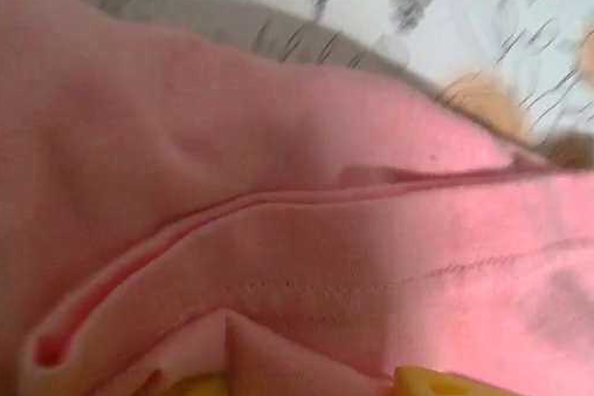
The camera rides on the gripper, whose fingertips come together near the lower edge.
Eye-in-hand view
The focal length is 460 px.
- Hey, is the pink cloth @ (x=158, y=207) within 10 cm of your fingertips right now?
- Yes.
